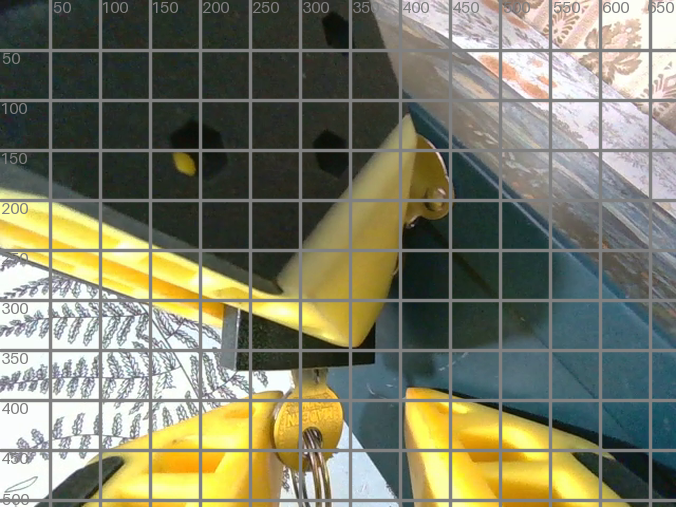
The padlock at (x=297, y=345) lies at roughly 7.3 cm from the camera.
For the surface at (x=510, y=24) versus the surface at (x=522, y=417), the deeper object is the surface at (x=510, y=24).
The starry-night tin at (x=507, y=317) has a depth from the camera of 7.8 cm.
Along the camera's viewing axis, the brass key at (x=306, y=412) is 8.0 cm out.
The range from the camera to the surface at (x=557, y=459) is 6.1 cm.
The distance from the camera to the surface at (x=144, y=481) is 5.8 cm.
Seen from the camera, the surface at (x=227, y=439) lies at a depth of 7.0 cm.
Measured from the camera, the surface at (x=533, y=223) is 6.9 cm away.
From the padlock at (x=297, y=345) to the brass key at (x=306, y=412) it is 1.6 cm.
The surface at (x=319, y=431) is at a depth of 8.0 cm.
